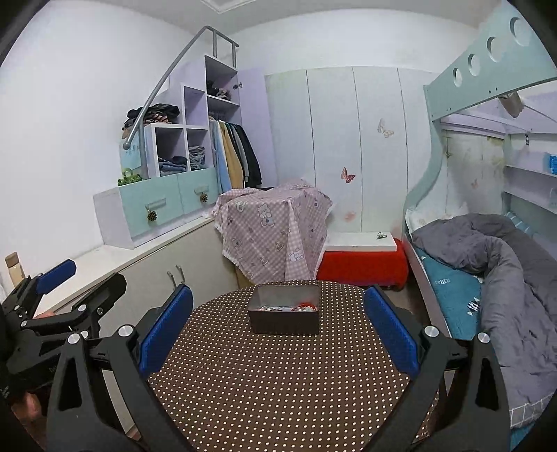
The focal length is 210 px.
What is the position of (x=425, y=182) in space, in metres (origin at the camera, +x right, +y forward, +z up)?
(1.201, 1.430, 0.362)

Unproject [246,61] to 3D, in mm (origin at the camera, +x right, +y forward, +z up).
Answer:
(-301, 1585, 1579)

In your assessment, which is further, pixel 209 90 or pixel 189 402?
pixel 209 90

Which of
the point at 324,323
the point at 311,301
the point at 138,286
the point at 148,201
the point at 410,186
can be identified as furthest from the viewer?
the point at 410,186

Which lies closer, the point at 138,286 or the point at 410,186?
the point at 138,286

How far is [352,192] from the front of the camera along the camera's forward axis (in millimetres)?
1702

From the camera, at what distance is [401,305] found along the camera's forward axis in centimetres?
130.6

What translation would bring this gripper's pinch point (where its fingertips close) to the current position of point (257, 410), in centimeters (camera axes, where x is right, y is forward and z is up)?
(-3.2, 10.8, -24.3)

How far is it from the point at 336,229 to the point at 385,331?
182.2cm

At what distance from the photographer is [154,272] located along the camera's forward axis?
82.1cm

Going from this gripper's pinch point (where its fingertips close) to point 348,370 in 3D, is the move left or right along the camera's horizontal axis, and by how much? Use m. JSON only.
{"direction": "right", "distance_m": 0.121}

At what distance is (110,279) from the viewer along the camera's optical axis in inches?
4.58

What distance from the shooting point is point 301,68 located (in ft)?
4.864

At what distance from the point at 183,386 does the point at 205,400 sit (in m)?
0.052

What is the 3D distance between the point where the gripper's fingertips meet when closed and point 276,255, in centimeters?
110.7

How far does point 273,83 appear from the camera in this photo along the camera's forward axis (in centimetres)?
159.5

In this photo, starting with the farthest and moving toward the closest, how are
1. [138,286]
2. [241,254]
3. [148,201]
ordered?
[241,254] > [148,201] > [138,286]

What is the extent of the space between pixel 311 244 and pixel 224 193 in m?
0.677

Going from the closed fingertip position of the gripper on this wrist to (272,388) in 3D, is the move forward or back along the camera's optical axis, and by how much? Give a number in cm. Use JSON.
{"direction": "forward", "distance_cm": 15.2}

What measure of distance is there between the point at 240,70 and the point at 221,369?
82.43 inches

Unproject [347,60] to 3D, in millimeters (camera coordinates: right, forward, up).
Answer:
(582, 1336, 1399)

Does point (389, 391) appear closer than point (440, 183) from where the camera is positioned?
Yes

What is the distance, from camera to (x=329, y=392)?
0.260m

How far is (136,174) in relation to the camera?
971mm

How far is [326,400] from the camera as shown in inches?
9.65

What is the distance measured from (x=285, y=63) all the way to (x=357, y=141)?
95.0 cm

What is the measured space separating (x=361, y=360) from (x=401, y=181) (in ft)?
5.279
